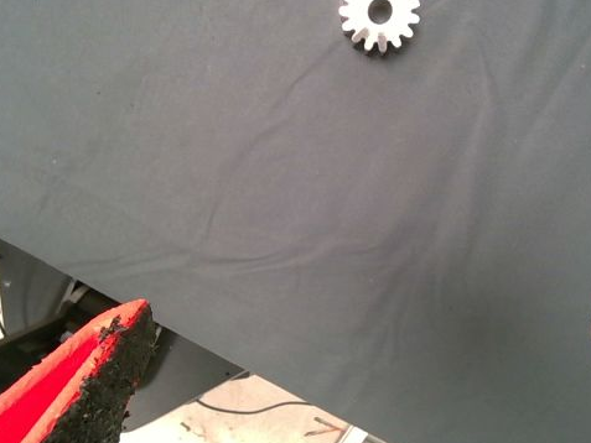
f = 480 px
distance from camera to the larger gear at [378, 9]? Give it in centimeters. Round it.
30 centimeters
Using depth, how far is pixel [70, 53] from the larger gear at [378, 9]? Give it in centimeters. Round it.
22 centimeters
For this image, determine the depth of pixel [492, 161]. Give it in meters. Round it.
0.34 meters
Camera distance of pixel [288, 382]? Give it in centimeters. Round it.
40 centimeters
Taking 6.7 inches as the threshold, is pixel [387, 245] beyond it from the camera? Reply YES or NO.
YES
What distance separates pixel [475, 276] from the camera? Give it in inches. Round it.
14 inches
